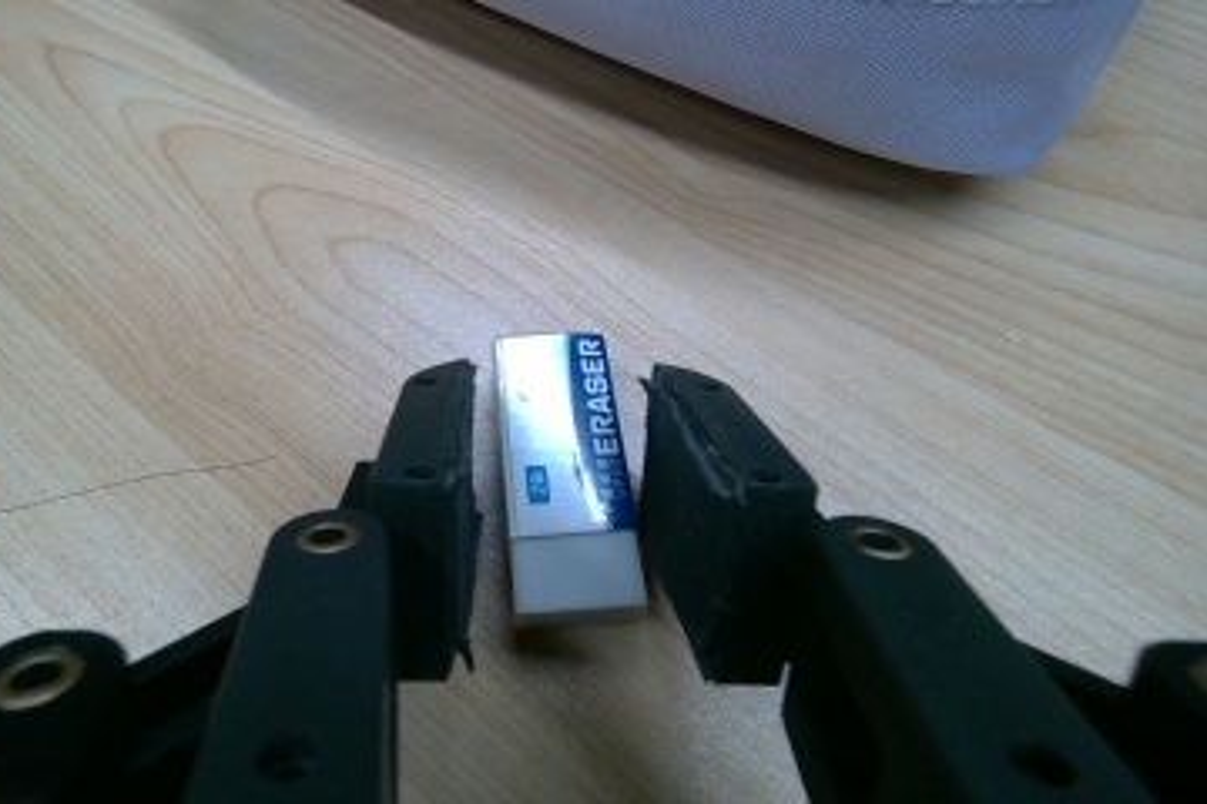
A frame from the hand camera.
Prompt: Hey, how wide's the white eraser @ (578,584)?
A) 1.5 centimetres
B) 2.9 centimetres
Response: A

